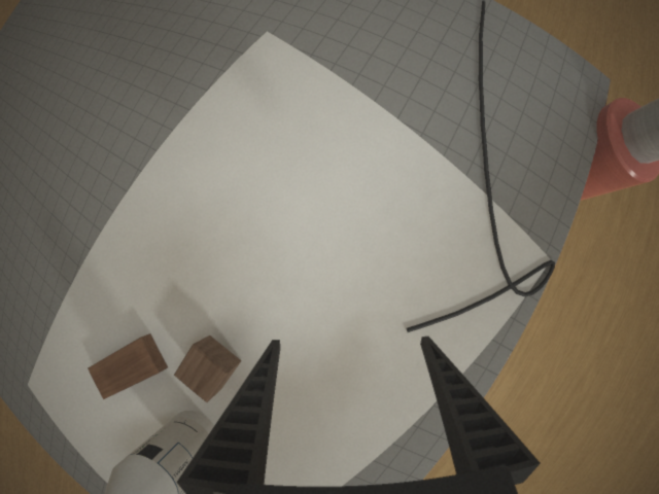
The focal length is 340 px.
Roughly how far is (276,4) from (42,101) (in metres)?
0.327

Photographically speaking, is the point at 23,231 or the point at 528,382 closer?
the point at 23,231

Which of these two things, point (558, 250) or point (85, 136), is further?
point (85, 136)

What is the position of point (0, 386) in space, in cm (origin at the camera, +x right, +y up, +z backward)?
(-48.4, -20.5, -29.2)

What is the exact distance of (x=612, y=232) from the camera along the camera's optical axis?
2.893 ft

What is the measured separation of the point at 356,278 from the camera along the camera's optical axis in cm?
25.8

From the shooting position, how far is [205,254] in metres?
0.269

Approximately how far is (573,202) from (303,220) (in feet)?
0.793

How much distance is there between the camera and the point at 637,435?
2.722 feet

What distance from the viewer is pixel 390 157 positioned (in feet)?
0.851

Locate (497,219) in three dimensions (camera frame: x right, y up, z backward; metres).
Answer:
(0.138, 0.022, -0.251)

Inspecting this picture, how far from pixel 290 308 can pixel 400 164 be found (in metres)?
0.144

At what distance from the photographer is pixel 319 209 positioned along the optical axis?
0.861ft

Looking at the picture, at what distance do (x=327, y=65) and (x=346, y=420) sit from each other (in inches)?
12.04

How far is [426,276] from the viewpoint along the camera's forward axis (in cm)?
25.4

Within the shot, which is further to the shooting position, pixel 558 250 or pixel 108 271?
pixel 108 271

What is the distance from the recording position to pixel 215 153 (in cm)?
27.1
